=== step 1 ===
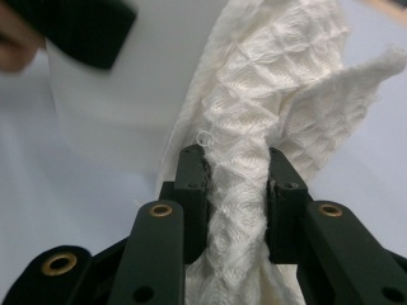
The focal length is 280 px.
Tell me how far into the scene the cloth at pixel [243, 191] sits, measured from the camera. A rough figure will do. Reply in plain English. 3 inches from the camera.
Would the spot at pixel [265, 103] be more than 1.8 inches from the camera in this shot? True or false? True
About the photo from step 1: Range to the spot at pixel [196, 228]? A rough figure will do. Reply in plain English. About 3 inches.
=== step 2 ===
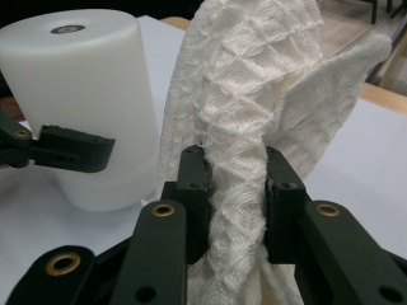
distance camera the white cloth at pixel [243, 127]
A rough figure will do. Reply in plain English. Estimated at 4 inches.
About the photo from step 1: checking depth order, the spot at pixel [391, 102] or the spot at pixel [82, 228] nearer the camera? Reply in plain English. Pretty sure it's the spot at pixel [82, 228].
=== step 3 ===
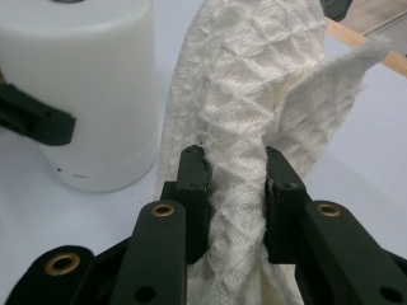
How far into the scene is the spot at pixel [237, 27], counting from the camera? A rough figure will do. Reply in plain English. The spot at pixel [237, 27] sits about 4 inches away.
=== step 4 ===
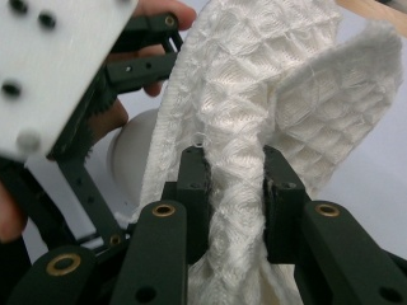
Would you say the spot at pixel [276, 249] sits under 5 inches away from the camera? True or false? True
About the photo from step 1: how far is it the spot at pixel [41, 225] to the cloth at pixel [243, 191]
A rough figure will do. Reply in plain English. They're about 5 inches apart.
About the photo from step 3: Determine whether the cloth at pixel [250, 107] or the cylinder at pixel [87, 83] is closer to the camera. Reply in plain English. It's the cloth.
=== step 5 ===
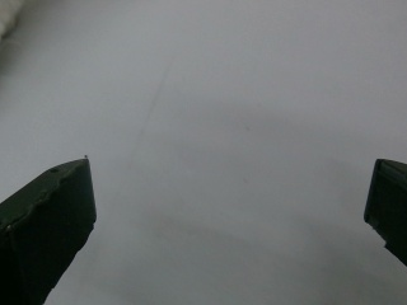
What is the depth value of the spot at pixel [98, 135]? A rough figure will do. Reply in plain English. 6 inches or so.
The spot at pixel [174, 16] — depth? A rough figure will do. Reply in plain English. 8 inches.
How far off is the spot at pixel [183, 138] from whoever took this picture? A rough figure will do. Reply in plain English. It's 6 inches away.
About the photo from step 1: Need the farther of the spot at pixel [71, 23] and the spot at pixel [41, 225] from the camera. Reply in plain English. I think the spot at pixel [41, 225].
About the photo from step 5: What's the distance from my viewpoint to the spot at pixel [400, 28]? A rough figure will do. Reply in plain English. Around 7 inches.
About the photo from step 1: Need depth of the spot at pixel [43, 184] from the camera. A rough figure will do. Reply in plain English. Looks like 7 inches.
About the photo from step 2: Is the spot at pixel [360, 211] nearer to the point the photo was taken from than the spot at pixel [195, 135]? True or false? False
